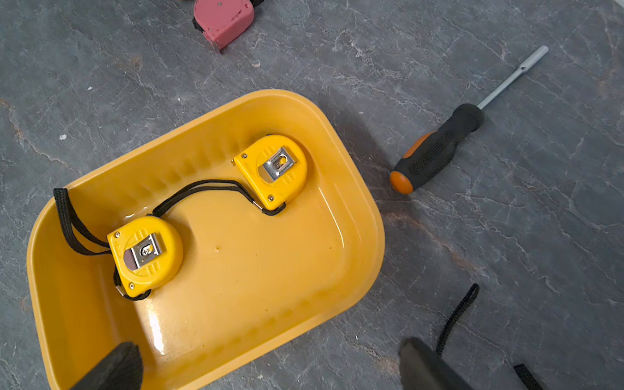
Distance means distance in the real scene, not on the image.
**Question:** Please estimate how far the spot at pixel (65, 137) lies from the spot at pixel (198, 161).
**Answer:** My estimate is 6.4 inches.

**Question:** What is the depth value of the spot at pixel (65, 137)?
**Answer:** Roughly 11.0 inches from the viewpoint.

**Question:** Quick one: the spot at pixel (492, 141) nearer the lens than the spot at pixel (542, 332)?
**Answer:** no

**Question:** The spot at pixel (481, 157) or the spot at pixel (198, 161), farther from camera?
**Answer:** The spot at pixel (481, 157) is more distant.

**Question:** Check: the spot at pixel (173, 191) nearer than 20 inches to camera?
**Answer:** yes

**Question:** How far does the spot at pixel (220, 326) lie from the point of view of this shot?
**Answer:** Depth: 9.4 inches.

